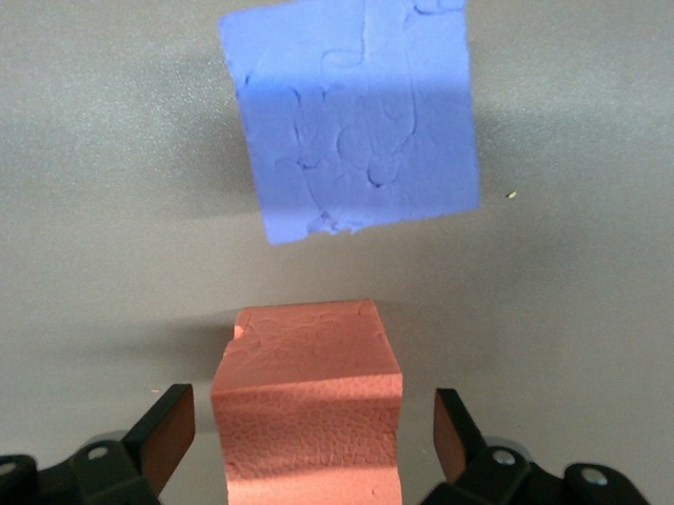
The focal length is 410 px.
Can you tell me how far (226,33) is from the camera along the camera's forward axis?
0.101 meters

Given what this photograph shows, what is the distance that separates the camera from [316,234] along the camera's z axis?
0.571 ft

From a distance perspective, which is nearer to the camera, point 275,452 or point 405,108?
point 405,108

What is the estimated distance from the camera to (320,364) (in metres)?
0.136

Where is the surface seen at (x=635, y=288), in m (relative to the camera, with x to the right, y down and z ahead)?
(0.143, 0.015, 0.196)

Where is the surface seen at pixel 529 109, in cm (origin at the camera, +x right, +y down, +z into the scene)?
(7.8, -6.1, 16.7)

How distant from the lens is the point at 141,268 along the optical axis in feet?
0.562

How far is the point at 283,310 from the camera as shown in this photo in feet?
0.586

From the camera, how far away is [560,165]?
175 millimetres

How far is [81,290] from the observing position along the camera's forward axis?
0.172 m

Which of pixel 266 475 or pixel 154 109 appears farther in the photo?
pixel 154 109

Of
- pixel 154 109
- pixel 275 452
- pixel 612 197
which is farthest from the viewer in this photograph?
pixel 612 197

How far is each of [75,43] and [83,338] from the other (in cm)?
11.8

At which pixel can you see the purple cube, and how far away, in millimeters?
(356,121), 108 millimeters

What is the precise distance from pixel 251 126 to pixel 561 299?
0.541ft

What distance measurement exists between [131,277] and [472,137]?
0.145 meters

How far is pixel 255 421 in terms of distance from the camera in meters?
0.126

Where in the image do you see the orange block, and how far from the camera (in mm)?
(306, 406), 127 mm

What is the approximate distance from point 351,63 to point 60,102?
117 millimetres
